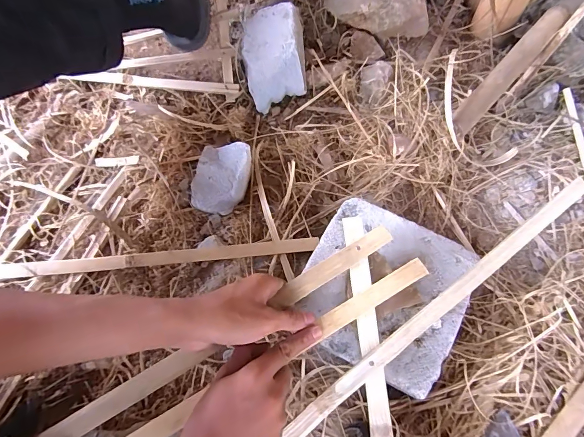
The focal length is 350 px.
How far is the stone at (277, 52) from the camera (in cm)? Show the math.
Edges: (261, 8), (281, 102)
Physical span: about 16.5 cm
Span in the image = sqrt((281 - 261)^2 + (102 - 8)^2) = 96 px
Distance from the camera = focal length * physical span / span in the image = 350 * 16.5 / 96 = 60.2 cm
